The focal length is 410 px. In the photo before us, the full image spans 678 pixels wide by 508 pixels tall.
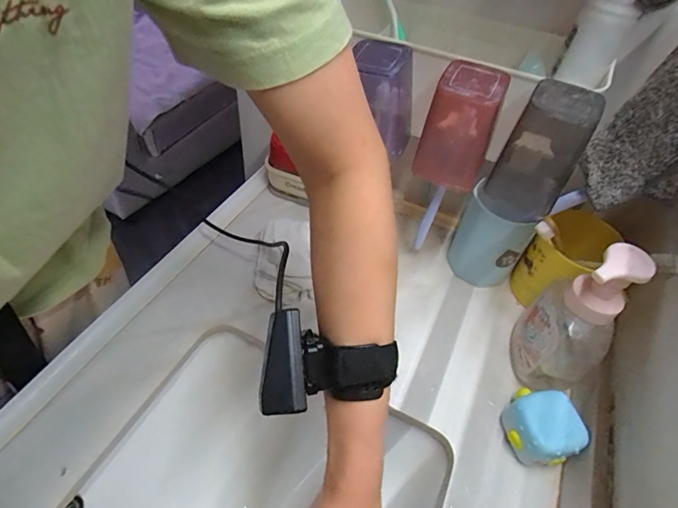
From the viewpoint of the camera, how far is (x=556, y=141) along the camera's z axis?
345 mm

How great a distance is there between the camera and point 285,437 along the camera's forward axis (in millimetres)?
463

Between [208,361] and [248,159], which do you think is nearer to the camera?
[208,361]

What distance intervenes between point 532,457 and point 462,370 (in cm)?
10.6

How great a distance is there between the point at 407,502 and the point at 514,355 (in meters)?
0.184

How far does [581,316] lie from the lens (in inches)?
13.58

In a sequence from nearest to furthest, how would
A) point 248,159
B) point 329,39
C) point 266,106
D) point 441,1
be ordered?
point 329,39 < point 266,106 < point 441,1 < point 248,159

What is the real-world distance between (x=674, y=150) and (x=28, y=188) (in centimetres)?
41.0

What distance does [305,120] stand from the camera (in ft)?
0.770

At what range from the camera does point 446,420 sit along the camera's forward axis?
15.47 inches

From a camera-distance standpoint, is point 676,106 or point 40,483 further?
point 40,483

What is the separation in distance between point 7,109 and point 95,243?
24.9 centimetres

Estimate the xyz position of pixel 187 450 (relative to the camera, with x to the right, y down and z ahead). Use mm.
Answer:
(-159, 207, 430)

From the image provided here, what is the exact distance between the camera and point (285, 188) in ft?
1.844

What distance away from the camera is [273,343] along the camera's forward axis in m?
0.282

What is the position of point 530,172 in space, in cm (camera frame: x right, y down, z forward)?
(18.7, -8.0, 39.3)

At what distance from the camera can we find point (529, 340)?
0.404 meters

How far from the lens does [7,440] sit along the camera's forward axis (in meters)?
0.346

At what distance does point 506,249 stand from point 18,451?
492 mm

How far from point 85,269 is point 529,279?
0.466m

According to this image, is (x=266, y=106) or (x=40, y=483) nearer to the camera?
(x=266, y=106)

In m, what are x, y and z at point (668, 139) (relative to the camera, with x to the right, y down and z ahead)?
(0.244, -0.085, 0.297)

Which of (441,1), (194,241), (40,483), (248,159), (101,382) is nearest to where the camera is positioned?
(40,483)
